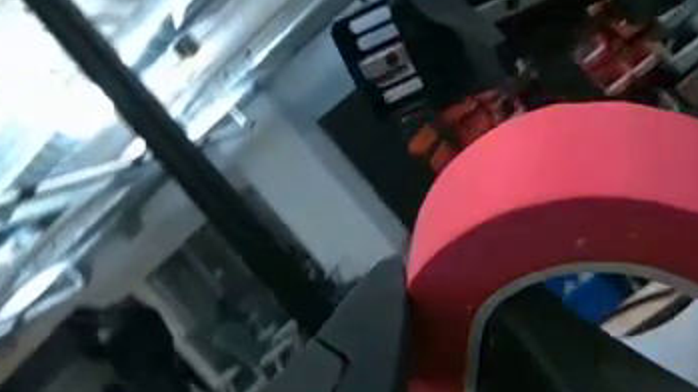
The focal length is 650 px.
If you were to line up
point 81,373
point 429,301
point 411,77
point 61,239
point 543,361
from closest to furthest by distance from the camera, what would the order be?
point 543,361, point 429,301, point 411,77, point 81,373, point 61,239

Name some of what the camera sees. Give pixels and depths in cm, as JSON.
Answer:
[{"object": "red tape roll", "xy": [609, 259], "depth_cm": 8.4}]

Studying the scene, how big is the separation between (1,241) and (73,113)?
1.02 metres

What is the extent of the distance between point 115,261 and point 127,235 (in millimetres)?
207

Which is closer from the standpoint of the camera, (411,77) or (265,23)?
(411,77)

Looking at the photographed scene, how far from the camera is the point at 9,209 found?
4.27 metres

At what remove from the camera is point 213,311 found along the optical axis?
4626mm

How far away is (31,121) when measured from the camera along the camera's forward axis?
393.1cm

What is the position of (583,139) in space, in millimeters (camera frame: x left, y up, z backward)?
(-34, 8, -91)

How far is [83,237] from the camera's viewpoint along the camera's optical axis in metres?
4.69

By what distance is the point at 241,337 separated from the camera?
4.59 metres

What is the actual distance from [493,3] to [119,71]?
20.03 inches

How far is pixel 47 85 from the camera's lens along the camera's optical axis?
12.434ft

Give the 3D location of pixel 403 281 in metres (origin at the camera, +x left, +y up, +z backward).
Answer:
(-0.008, -0.012, -0.094)

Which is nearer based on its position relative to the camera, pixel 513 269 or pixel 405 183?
pixel 513 269

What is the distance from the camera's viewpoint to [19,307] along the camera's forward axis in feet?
15.11

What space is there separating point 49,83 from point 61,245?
4.533ft

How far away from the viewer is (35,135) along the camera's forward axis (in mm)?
4066
